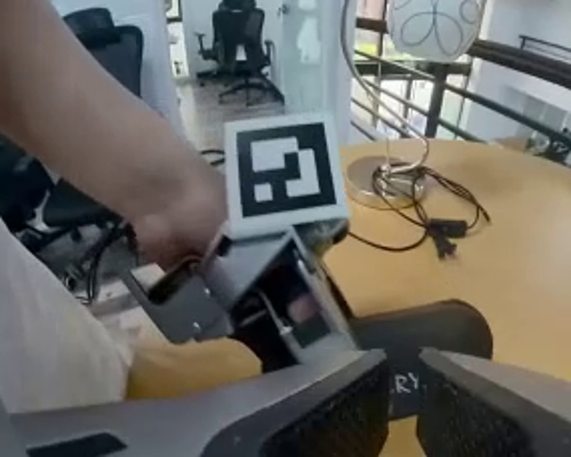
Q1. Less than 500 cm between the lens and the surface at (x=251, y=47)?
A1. yes

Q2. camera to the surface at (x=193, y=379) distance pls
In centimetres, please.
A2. about 30.4 cm

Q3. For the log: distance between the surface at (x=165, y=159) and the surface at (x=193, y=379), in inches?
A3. about 8.6 in

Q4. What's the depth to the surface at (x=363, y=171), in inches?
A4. about 21.2 in

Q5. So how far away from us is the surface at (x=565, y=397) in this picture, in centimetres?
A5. about 5.0 cm

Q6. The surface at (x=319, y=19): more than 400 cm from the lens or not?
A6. no

